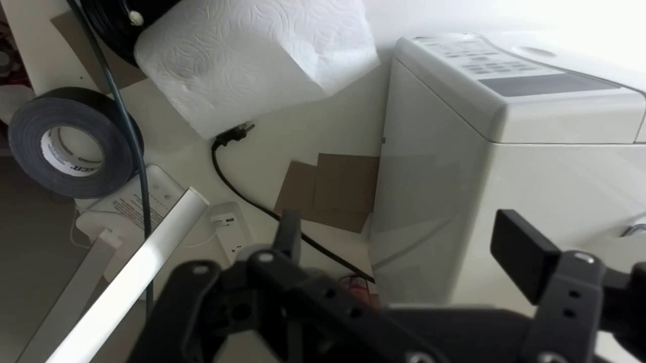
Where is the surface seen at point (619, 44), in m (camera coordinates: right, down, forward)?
(0.411, -0.194, 0.517)

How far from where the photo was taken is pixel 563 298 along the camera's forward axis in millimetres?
90

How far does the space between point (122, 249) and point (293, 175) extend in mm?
321

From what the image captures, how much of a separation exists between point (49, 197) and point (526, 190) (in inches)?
47.13

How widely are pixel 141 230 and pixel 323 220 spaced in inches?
12.02

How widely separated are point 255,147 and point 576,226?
424 millimetres

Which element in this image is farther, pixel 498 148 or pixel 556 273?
pixel 498 148

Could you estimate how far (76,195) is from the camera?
546mm

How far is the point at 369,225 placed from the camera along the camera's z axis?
662 mm

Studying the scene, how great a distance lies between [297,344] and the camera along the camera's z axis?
99 millimetres

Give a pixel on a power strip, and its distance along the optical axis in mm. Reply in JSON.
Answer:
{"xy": [232, 232], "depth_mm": 623}

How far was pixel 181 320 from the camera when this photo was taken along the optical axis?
0.088 metres

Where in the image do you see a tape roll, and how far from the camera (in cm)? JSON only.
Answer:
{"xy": [73, 143], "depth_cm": 55.2}

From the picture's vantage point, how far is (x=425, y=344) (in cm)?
7.3

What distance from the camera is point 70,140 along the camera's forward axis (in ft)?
1.801

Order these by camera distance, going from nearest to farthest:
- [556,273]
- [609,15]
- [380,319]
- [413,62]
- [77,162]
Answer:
1. [380,319]
2. [556,273]
3. [413,62]
4. [609,15]
5. [77,162]

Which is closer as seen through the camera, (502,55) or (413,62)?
(502,55)

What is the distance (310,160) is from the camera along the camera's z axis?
58.9 centimetres

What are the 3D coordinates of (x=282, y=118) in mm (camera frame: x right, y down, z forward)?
(-63, -96, 551)

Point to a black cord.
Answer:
(242,193)
